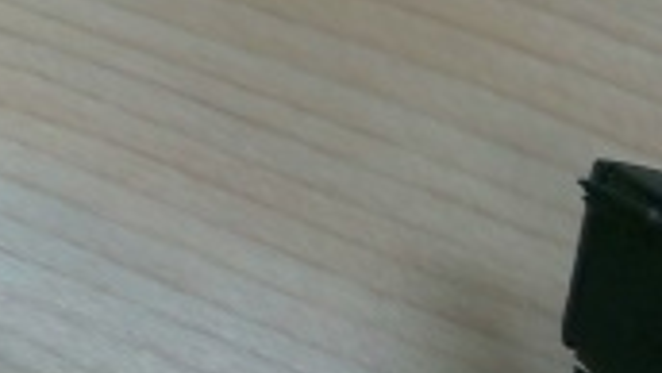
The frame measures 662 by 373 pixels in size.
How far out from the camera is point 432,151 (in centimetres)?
14.0

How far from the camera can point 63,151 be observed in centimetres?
12.5

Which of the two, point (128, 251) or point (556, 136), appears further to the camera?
point (556, 136)

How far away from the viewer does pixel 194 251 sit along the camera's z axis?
12.4cm

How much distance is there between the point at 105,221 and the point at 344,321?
38 millimetres

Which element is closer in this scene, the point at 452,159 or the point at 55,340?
the point at 55,340

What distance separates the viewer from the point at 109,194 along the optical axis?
124mm

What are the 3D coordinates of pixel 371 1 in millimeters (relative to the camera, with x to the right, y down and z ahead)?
(6, -32, 148)

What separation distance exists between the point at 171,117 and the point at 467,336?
0.179 feet

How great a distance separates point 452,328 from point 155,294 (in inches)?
1.69

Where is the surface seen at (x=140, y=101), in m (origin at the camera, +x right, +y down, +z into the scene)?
(-0.030, -0.014, 0.131)

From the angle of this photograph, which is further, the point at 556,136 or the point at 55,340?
the point at 556,136

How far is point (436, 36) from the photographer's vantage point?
0.148 metres

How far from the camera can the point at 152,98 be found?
132 mm

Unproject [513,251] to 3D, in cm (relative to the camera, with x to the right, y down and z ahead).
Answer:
(2.6, 1.0, 13.6)

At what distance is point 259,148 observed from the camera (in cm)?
13.3

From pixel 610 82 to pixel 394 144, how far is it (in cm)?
4.0

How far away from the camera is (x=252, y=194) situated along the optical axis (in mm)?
130

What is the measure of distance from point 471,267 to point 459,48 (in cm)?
3.8

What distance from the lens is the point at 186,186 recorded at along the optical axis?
5.02 inches
